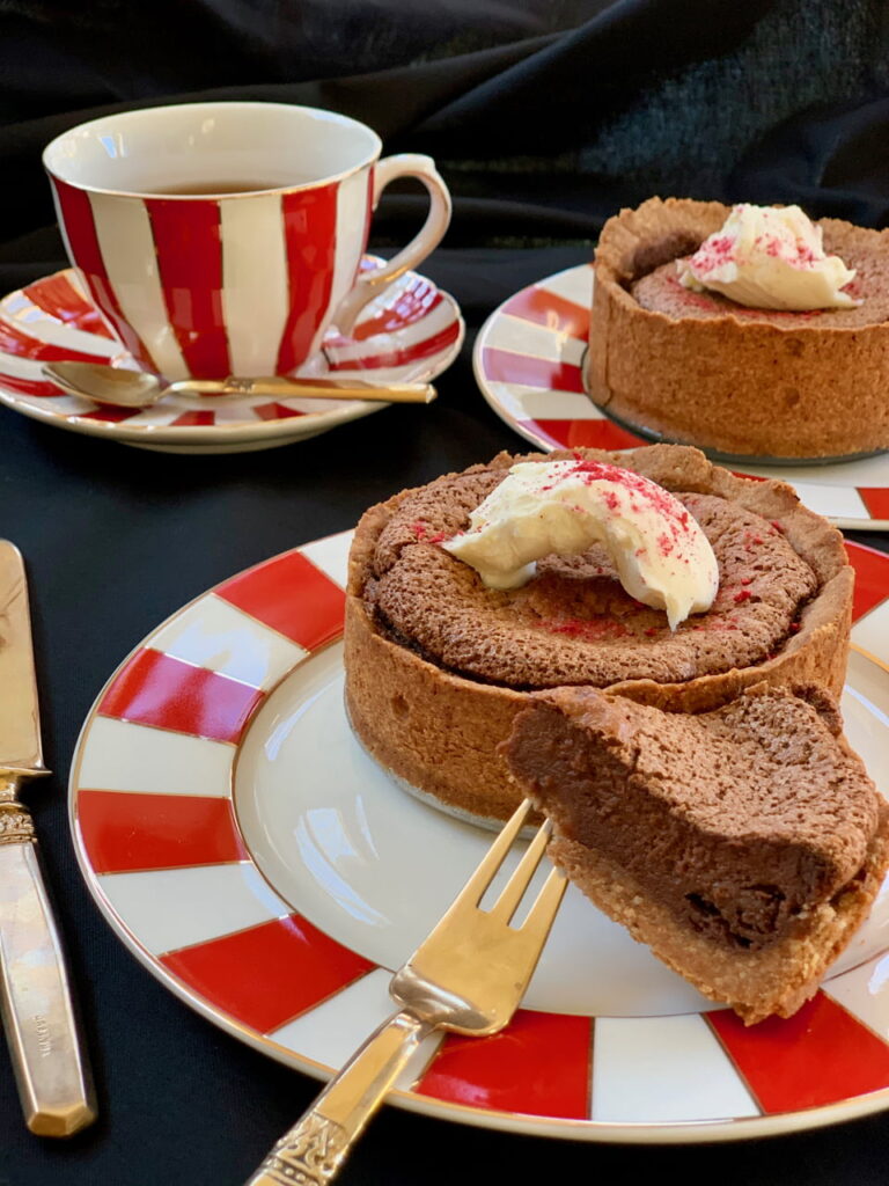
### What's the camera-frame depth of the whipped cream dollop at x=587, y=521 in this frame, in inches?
16.6 in

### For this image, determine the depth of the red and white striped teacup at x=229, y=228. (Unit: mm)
544 mm

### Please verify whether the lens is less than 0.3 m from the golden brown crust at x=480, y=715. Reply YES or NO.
NO

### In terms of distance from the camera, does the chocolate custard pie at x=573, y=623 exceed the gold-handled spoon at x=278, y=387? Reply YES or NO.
NO

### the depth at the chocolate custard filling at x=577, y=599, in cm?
42.9 cm

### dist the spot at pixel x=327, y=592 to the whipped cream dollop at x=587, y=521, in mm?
84 mm

